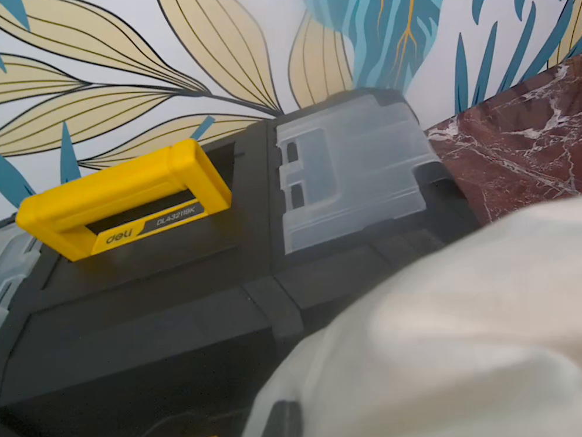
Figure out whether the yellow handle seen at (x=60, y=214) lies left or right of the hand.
Left
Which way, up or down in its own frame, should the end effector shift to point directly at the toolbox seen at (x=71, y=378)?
Down
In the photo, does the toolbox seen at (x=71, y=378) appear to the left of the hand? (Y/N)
Y
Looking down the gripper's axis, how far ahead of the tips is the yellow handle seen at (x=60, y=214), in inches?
6 in
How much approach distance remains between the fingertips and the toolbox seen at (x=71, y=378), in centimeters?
9 cm
